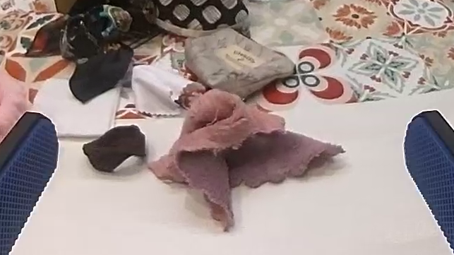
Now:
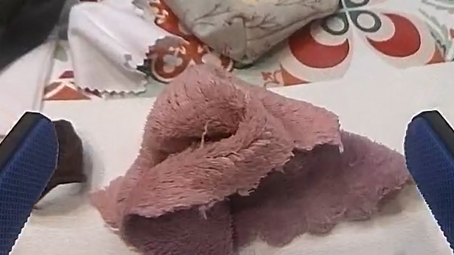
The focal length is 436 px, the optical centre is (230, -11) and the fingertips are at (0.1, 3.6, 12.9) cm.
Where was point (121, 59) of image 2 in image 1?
[167, 94]
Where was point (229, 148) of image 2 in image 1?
[227, 122]
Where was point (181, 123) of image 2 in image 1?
[205, 112]
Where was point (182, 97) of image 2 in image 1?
[205, 100]
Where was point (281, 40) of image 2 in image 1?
[257, 89]
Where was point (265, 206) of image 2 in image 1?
[245, 166]
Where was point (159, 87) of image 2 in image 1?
[187, 112]
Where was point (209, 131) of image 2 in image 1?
[217, 116]
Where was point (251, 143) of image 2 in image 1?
[238, 118]
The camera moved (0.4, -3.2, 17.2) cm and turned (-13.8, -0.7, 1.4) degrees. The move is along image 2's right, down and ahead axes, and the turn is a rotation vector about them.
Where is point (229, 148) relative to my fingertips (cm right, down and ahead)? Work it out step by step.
In image 1: (227, 122)
Lens distortion: small
Without the rotation = (227, 122) rotated by (13.8, 0.7, -1.4) degrees = (234, 13)
Disparity in y = 13 − 148 = -135 px
Pixels from centre = 13 − (-11) = 24 px
Depth = (focal length × move down − pixels from centre × move ahead) / disparity = (436 × (-3.2) − 24 × 17.2) / (-135) = (-1395.2 − 412.8) / (-135) = -1808 / (-135) = 13.4 cm
Right of the camera ≈ 0.0 cm
Down from the camera ≈ 5.1 cm
Offset = (right, down, depth) − fingertips = (0.0, 5.1, 13.4) − (0.1, 3.6, 12.9) = (-0.1, 1.5, 0.5) cm
Between the fingers? maybe
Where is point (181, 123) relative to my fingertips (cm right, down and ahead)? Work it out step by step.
In image 1: (205, 112)
Lens distortion: small
Without the rotation = (205, 112) rotated by (13.8, 0.7, -1.4) degrees = (213, 4)
Disparity in y = 4 − 123 = -119 px
Pixels from centre = 4 − (-11) = 15 px
Depth = (focal length × move down − pixels from centre × move ahead) / disparity = (436 × (-3.2) − 15 × 17.2) / (-119) = (-1395.2 − 258) / (-119) = -1653.2 / (-119) = 13.9 cm
Right of the camera ≈ -1.6 cm
Down from the camera ≈ 4.5 cm
Offset = (right, down, depth) − fingertips = (-1.6, 4.5, 13.9) − (0.1, 3.6, 12.9) = (-1.7, 0.9, 1.0) cm
Between the fingers? maybe
